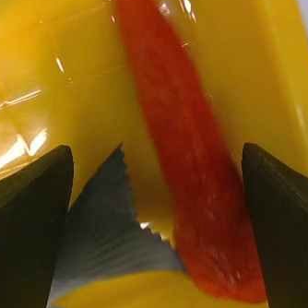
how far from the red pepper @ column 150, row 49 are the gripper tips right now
Measured at the fingertips, my distance to the red pepper @ column 150, row 49 is 1.7 inches.
